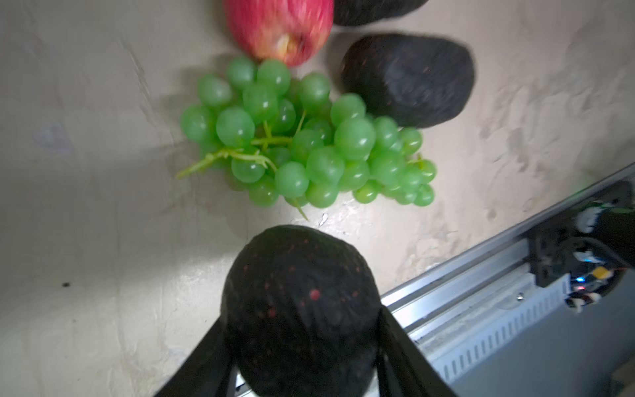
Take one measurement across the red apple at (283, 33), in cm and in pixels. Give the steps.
Physical span ~ 5.1 cm
Endpoints: (232, 33), (329, 33)
Apparent span = 329 - 232 = 97 px
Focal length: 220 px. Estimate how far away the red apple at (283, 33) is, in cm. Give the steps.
Depth = focal length * physical span / apparent span = 220 * 5.1 / 97 = 11.6 cm
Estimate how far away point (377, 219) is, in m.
0.189
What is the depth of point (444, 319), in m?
0.227
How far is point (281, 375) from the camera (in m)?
0.065
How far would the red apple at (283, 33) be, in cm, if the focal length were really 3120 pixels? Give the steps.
Depth = focal length * physical span / apparent span = 3120 * 5.1 / 97 = 164.0 cm
